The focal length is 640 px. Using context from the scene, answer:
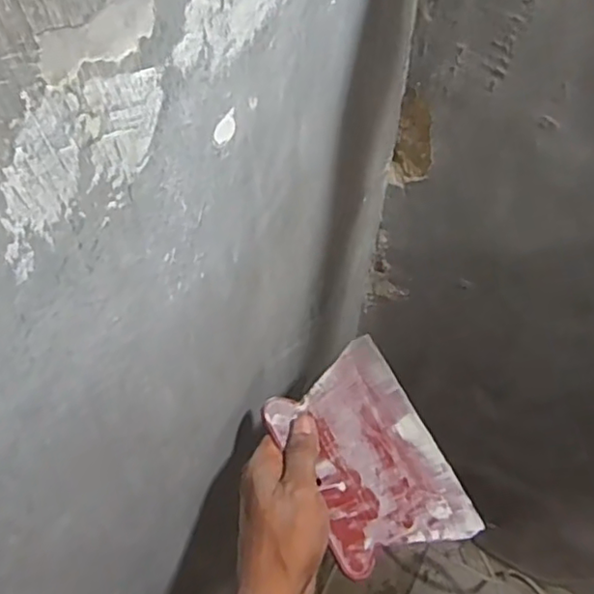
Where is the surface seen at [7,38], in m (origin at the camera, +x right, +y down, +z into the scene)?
(-0.066, -0.059, 0.147)

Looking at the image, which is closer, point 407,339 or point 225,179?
point 225,179

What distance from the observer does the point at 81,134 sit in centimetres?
18.5

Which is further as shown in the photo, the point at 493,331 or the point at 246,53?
the point at 493,331

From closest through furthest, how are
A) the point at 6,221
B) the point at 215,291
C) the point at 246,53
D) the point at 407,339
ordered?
the point at 6,221 → the point at 246,53 → the point at 215,291 → the point at 407,339

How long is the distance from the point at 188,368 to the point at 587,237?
36.2 centimetres

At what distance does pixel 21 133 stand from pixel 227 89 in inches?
4.11

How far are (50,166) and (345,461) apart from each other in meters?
0.354

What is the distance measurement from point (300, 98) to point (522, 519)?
1041 millimetres

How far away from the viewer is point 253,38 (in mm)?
253

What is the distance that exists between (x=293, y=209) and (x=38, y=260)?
0.719 feet

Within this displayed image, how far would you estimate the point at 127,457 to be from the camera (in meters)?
0.326

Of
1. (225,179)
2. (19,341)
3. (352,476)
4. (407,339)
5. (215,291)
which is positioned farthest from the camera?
(407,339)

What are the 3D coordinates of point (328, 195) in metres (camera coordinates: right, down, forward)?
(0.023, -0.073, 0.458)

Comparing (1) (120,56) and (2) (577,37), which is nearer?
(1) (120,56)

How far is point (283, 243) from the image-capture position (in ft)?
1.343

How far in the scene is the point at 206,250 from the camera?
0.303 m

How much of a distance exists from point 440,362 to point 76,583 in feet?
1.881

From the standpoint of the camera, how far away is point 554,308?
24.49 inches

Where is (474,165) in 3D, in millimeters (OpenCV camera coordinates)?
(151, -112, 536)

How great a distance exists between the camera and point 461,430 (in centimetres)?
95.2

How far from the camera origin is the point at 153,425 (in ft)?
1.113

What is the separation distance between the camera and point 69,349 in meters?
0.230
